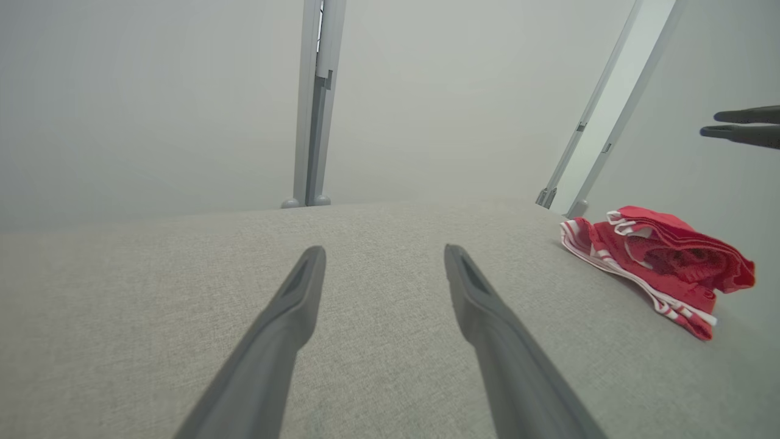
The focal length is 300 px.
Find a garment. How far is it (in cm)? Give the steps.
Location: (664, 262)
Edge pixels: (637, 283), (681, 220)
Size in pixels = √((681 - 637)² + (283 - 220)²) = 77 px
Real size ≈ 8.1 cm
Depth = focal length · real size / size in pixels = 300 · 8.1 / 77 = 31.6 cm
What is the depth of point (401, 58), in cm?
62.2
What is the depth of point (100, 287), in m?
0.191
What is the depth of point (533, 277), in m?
0.306
